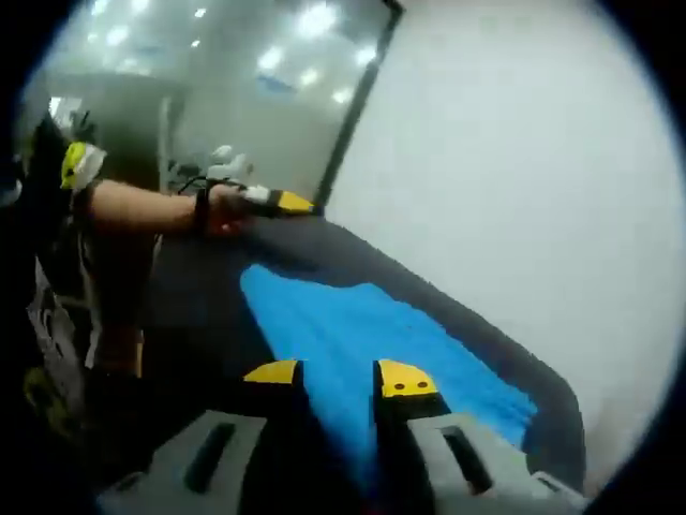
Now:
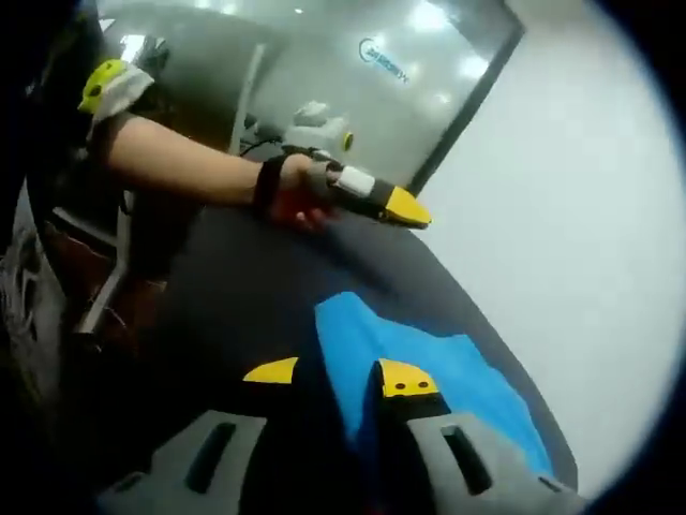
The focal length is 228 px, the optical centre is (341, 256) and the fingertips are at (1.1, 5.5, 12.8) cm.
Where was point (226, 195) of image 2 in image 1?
[176, 225]
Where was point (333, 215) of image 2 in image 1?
[249, 221]
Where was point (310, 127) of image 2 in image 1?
[221, 165]
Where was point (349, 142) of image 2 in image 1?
[250, 168]
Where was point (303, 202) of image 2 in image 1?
[226, 217]
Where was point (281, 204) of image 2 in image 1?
[211, 222]
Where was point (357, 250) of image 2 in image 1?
[275, 242]
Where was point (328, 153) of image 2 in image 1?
[236, 180]
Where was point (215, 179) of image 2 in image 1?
[167, 215]
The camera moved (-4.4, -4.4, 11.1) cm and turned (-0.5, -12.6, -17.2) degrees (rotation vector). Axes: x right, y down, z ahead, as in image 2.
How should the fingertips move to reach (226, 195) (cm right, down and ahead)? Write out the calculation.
Match in image 1: (176, 225)
Lens distortion: too large to triangulate
Estimated depth ≈ 22.0 cm
Right of the camera ≈ -12.5 cm
Down from the camera ≈ -6.7 cm
From the fingertips = (right, down, depth) - fingertips = (-12.5, -6.7, 22.0) - (1.1, 5.5, 12.8) = (-13.6, -12.2, 9.2) cm
Would closing now pinch that exact spot? no
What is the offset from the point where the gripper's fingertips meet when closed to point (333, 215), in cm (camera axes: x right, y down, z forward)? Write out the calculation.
Match in image 1: (249, 221)
Lens distortion: too large to triangulate
Estimated depth ≈ 25.8 cm
Right of the camera ≈ -0.9 cm
Down from the camera ≈ -4.8 cm
From the fingertips = (right, down, depth) - fingertips = (-0.9, -4.8, 25.8) - (1.1, 5.5, 12.8) = (-2.0, -10.3, 13.0) cm
Would closing now pinch that exact spot? no
